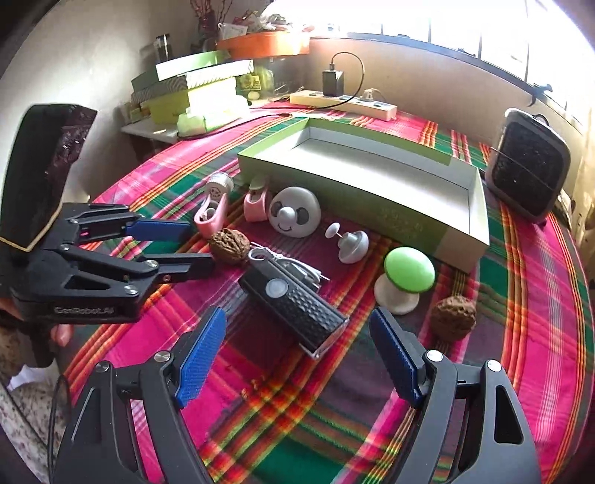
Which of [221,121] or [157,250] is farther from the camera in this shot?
[221,121]

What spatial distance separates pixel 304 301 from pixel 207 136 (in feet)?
1.248

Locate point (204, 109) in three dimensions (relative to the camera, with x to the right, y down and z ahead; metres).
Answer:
(-0.174, -0.267, 0.354)

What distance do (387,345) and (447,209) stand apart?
18.3 cm

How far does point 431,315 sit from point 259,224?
0.152m

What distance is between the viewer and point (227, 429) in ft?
0.304

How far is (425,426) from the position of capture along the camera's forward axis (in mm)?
40

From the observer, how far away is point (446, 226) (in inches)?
5.46

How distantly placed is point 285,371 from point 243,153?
20.0cm

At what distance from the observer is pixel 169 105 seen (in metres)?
0.447

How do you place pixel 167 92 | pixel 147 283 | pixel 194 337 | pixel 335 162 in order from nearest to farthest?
1. pixel 194 337
2. pixel 147 283
3. pixel 335 162
4. pixel 167 92

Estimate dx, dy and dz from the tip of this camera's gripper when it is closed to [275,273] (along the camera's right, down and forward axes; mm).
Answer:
(-13, -22, 5)

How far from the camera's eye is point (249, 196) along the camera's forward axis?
0.628 ft

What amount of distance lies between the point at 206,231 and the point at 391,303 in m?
0.152

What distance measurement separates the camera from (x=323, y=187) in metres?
0.183

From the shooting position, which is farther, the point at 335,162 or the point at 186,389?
the point at 335,162

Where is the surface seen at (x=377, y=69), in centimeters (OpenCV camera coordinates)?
(22.8, -50.3, 46.4)

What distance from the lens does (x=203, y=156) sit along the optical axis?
30.5 cm

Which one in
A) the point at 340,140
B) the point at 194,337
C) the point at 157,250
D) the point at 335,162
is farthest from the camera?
the point at 340,140

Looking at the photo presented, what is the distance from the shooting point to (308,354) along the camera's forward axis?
122 mm

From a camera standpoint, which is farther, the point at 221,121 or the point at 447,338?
the point at 221,121

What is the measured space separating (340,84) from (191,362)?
573 millimetres

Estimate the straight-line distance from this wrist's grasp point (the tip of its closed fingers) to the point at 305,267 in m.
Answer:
0.033

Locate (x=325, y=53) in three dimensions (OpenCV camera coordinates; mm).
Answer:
(90, -599, 505)

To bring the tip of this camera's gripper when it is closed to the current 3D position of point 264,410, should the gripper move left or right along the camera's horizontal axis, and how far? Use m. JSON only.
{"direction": "left", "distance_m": 0.018}

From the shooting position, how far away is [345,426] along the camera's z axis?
0.093 metres

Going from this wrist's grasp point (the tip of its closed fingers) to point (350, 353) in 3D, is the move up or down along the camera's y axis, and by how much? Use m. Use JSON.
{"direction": "down", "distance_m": 0.024}
